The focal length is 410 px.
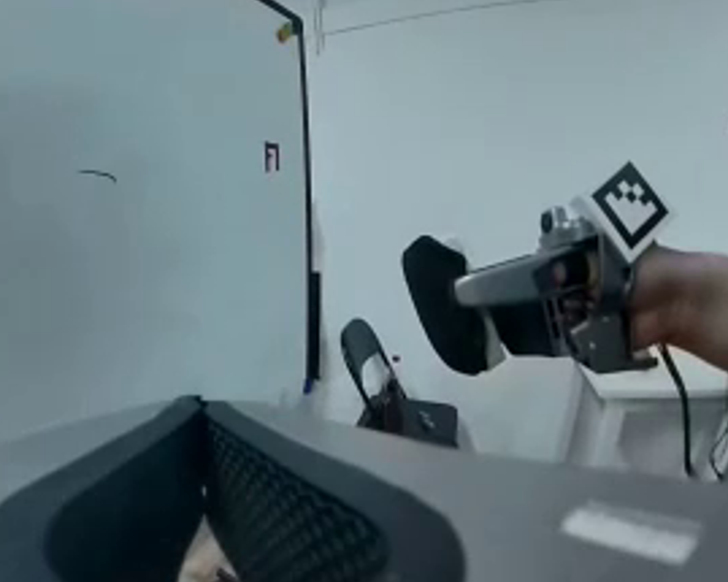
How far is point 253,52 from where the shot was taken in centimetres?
65.6

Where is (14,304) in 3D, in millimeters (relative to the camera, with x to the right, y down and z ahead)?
(-342, 32, 316)

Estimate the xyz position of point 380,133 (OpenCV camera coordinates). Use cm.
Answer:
(10.9, -74.3, 195.8)

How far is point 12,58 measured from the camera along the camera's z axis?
259 millimetres

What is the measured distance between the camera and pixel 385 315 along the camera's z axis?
81.48 inches

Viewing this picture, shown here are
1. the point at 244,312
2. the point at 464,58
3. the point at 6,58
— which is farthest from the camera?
the point at 464,58

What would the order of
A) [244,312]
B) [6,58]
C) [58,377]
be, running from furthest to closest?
[244,312]
[58,377]
[6,58]

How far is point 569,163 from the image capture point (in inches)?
70.00

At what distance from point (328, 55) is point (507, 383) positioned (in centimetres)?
178.2

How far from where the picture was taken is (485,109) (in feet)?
5.98

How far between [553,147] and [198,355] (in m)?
1.74

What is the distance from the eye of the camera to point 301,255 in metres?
0.89

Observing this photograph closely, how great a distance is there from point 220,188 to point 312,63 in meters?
1.71

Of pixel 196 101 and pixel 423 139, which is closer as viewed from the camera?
pixel 196 101

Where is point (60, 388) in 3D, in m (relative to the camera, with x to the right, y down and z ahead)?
(-0.326, 0.130, 0.382)

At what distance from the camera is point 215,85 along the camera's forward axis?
0.57m

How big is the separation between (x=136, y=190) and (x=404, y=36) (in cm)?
185.1

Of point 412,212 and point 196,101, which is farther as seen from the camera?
point 412,212

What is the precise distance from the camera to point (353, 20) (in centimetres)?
188.4

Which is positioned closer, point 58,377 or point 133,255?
point 58,377

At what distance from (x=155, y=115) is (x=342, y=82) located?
1.71 meters

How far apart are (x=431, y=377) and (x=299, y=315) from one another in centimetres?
126.8

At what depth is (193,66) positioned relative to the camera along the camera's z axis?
51.8 centimetres
